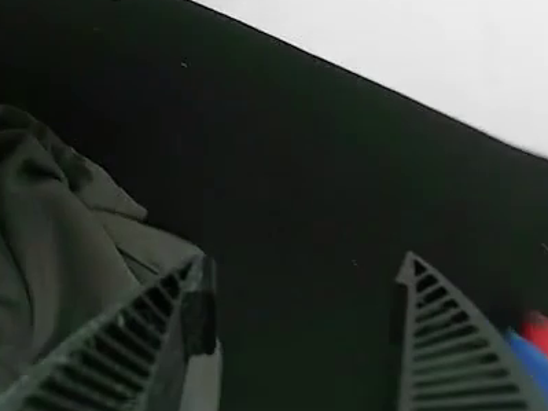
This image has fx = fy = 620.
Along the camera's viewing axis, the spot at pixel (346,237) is 12.7 inches out.
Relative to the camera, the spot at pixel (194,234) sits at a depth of 12.0 inches.
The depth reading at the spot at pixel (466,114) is 14.4 inches.
